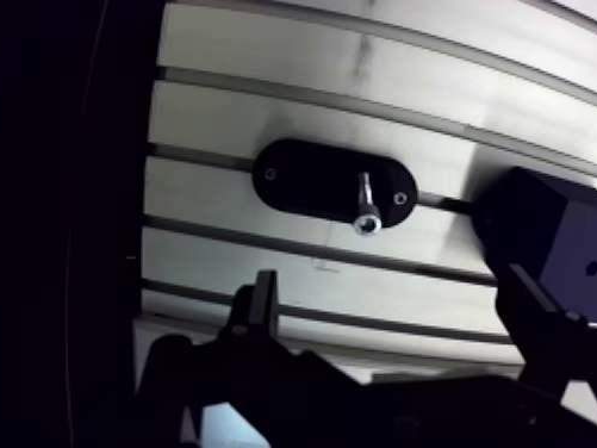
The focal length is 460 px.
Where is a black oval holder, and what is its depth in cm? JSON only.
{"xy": [296, 185], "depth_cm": 27.6}
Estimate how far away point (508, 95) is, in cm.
26.9
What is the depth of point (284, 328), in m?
0.332
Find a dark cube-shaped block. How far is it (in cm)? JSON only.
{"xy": [576, 238], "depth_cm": 23.0}
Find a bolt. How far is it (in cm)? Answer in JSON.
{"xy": [366, 205], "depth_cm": 25.0}
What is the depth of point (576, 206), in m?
0.223
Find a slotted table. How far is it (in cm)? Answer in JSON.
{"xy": [402, 73], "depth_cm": 26.4}
